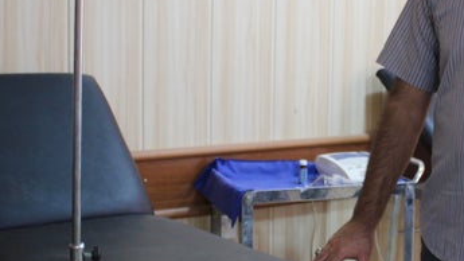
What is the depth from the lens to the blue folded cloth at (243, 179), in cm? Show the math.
Edges: (218, 212), (312, 162)
Actual size across the line of sight ≈ 30.2 cm
Size in the image = sqrt((312 - 218)^2 + (212 - 162)^2) = 106 px
Focal length ≈ 980 px
Depth = focal length * actual size / size in the image = 980 * 30.2 / 106 = 279.2 cm
